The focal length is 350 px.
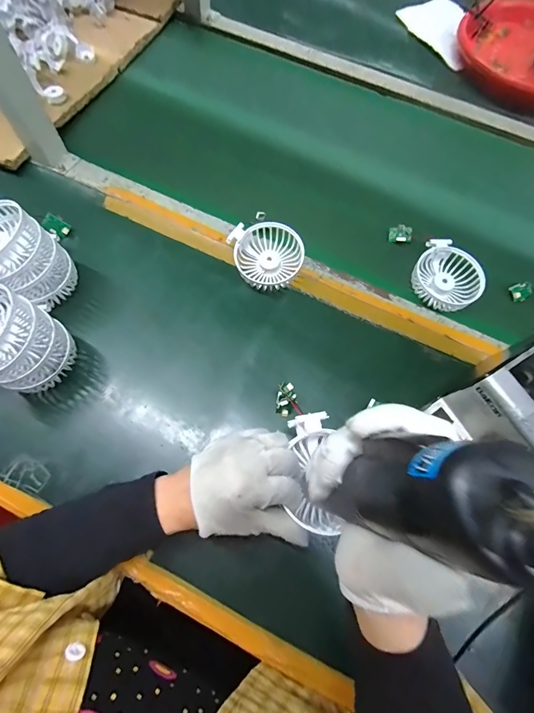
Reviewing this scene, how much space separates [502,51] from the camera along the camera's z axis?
645 mm

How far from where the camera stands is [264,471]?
0.285m

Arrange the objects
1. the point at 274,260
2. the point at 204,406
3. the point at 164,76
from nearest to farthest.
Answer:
the point at 204,406 < the point at 274,260 < the point at 164,76

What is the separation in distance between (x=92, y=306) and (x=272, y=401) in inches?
10.57

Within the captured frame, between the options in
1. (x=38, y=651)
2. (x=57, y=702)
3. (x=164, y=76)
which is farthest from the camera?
(x=164, y=76)

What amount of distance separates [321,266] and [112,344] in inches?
11.63

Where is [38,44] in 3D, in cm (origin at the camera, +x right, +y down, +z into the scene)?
(-38.0, -51.9, 58.0)

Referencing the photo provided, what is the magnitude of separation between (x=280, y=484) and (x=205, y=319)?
239 mm

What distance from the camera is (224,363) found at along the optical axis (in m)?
0.432

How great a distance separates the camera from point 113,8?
645 millimetres

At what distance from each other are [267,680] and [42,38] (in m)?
0.939

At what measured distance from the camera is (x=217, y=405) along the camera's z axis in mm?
414

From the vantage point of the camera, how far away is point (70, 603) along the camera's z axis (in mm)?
267

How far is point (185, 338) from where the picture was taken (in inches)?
17.39

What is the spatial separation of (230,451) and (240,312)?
210mm

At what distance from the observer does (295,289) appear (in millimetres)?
461

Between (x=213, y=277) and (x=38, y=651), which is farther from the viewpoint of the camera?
(x=213, y=277)

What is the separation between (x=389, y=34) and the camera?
67.9 centimetres

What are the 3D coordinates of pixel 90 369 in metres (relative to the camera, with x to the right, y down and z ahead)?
(-0.220, 0.016, 0.435)

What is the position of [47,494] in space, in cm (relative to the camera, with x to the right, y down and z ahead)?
(-23.5, 14.8, 37.3)

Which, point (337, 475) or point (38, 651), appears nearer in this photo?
point (337, 475)

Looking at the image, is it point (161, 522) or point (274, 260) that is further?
point (274, 260)

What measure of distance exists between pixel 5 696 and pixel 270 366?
1.085 feet
